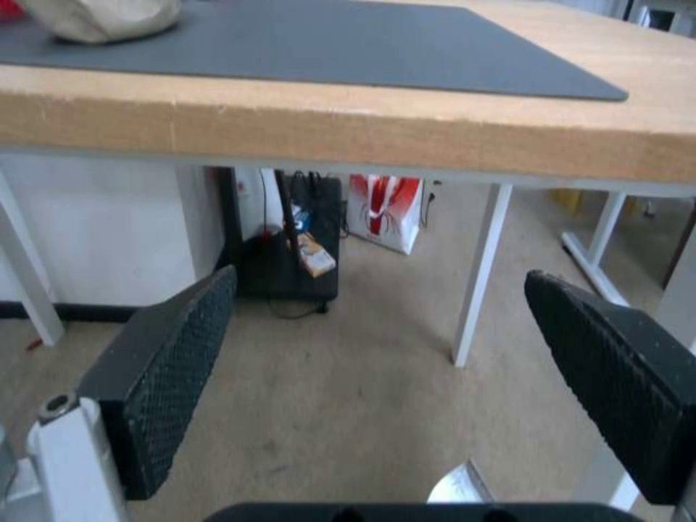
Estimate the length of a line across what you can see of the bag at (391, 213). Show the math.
Physical size ≈ 30.0 cm
Edge pixels: (346, 210), (419, 216)
Apparent size = √((419 - 346)² + (216 - 210)²) = 73 px
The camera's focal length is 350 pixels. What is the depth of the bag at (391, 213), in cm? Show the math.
Depth = focal length · physical size / apparent size = 350 · 30.0 / 73 = 143.8 cm
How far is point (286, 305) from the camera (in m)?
1.194
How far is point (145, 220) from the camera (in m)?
0.948
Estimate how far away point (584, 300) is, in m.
0.095
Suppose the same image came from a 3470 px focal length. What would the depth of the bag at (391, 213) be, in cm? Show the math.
Depth = focal length · physical size / apparent size = 3470 · 30.0 / 73 = 1426.0 cm
